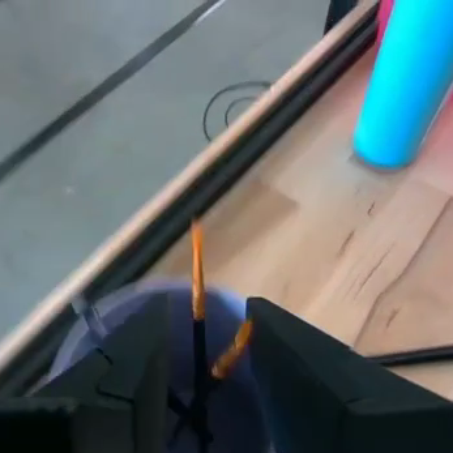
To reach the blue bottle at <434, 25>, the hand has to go right.
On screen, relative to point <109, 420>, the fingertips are higher.
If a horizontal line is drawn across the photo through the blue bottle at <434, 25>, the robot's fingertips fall below it.
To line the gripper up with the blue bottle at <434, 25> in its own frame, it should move 12.9 cm to the right and 8.6 cm up.
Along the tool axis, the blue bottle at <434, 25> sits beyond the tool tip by 15.1 cm.
